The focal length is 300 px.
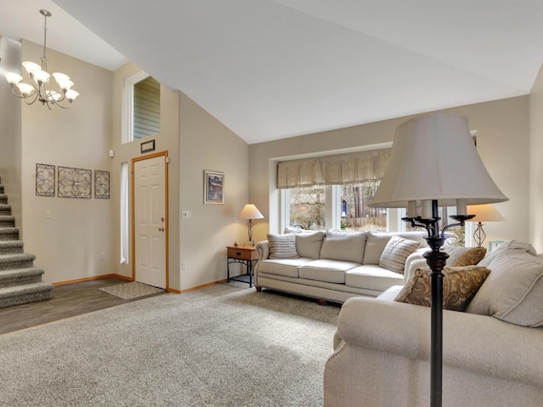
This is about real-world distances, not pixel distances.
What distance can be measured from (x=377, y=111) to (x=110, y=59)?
168 inches

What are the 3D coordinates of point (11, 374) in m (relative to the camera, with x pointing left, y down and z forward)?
(1.78, 1.17, 2.06)

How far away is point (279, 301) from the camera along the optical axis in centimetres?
371

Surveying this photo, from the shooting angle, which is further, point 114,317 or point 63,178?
point 63,178

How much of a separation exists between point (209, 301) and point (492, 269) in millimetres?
2980

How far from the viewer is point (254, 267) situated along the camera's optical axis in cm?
447

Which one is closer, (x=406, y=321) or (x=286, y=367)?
(x=406, y=321)

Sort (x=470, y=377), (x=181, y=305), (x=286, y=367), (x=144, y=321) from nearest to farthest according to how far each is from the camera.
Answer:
1. (x=470, y=377)
2. (x=286, y=367)
3. (x=144, y=321)
4. (x=181, y=305)

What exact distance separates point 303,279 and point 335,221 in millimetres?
1296

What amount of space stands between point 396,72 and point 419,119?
7.91 ft

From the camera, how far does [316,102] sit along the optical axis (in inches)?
149

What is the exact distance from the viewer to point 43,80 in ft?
11.1

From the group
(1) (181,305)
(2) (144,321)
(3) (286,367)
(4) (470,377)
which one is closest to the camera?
(4) (470,377)

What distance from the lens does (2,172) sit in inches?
192

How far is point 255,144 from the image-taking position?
520 centimetres

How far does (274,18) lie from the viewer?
2.76 m

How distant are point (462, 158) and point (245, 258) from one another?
3727 mm

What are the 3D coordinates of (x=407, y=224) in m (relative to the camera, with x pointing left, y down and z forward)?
(-1.79, 0.27, 4.00)

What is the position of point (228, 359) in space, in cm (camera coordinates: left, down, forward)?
(32, 117, 226)

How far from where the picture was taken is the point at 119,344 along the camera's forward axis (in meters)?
2.50

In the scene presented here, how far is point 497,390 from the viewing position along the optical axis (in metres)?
1.16

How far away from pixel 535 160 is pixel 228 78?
3293 mm

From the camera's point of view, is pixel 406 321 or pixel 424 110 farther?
pixel 424 110
